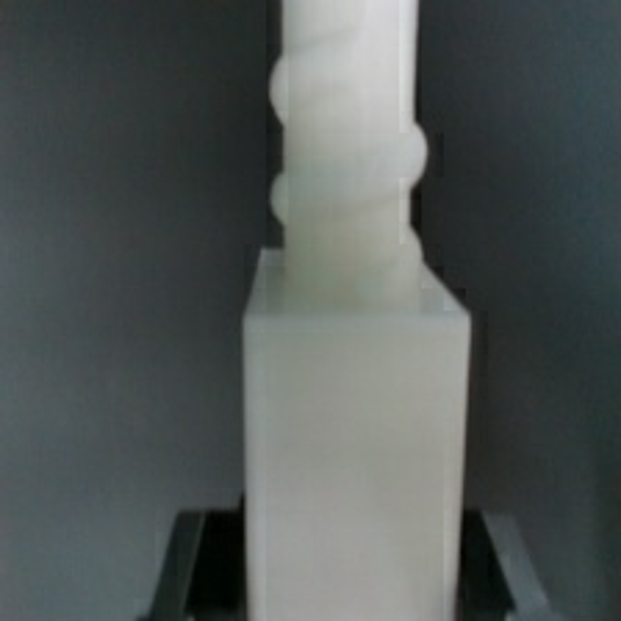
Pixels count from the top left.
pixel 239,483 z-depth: 5.3 in
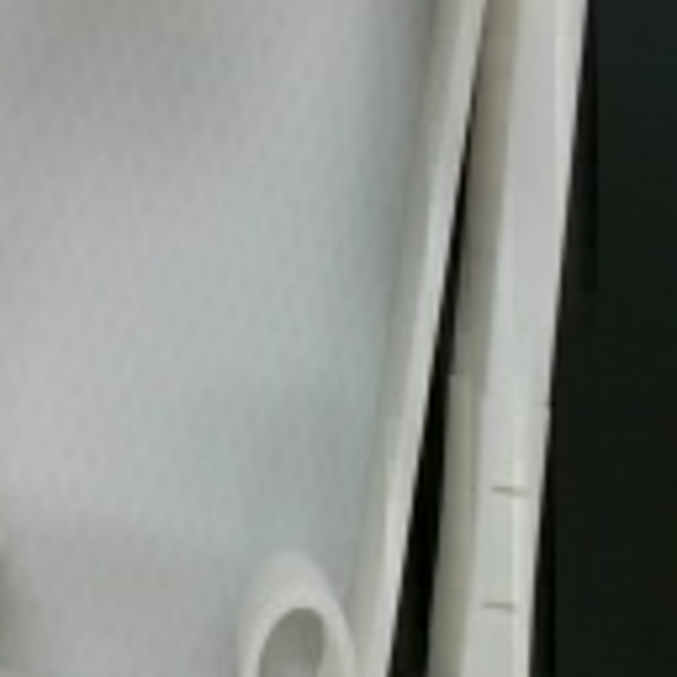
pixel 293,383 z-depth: 10.3 in
